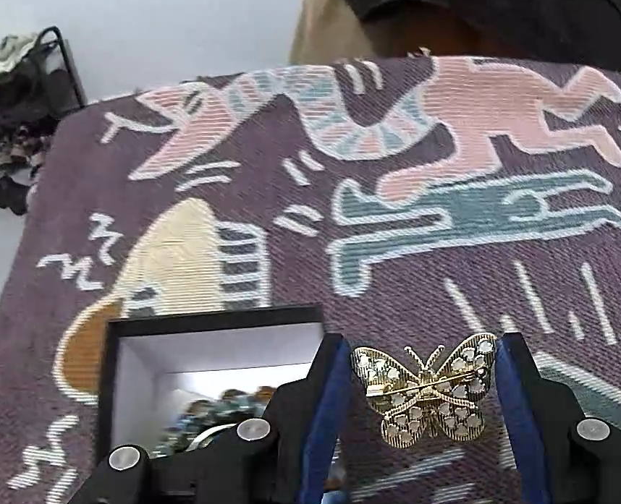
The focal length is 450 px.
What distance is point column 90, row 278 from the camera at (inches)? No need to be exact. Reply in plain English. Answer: Point column 90, row 278 has a depth from the camera of 11 inches.
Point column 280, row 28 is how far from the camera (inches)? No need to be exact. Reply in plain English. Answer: Measured from the camera, point column 280, row 28 is 60 inches away.
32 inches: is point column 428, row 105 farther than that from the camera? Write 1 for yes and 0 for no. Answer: 0
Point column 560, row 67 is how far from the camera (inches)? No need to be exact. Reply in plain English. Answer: Looking through the camera, point column 560, row 67 is about 14 inches away.
